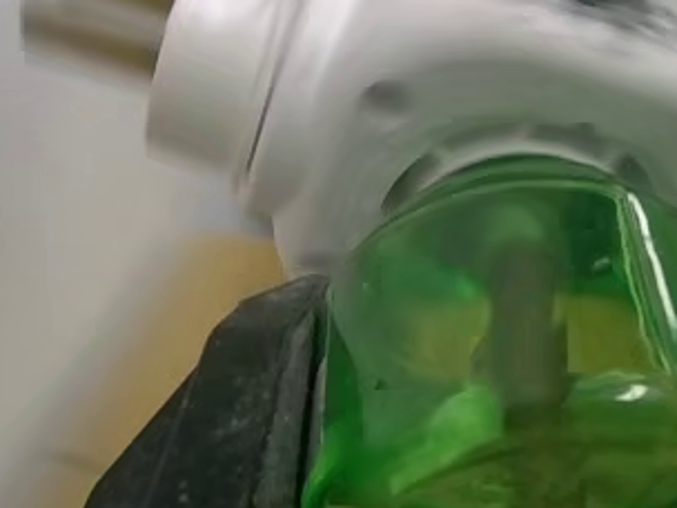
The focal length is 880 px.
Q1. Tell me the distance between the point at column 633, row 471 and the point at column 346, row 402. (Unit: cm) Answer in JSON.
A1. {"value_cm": 2.4}

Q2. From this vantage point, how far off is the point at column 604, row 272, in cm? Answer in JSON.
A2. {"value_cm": 7.2}

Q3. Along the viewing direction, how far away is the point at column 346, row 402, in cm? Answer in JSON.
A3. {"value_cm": 7.2}

